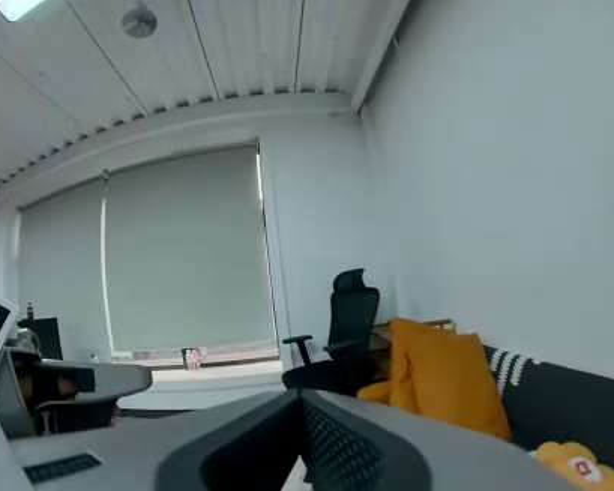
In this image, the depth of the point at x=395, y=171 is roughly 1.7 m.
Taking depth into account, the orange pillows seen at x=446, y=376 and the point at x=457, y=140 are 1.1 m apart.
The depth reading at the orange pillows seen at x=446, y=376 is 0.7 m.
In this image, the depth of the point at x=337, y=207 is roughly 1.9 m.
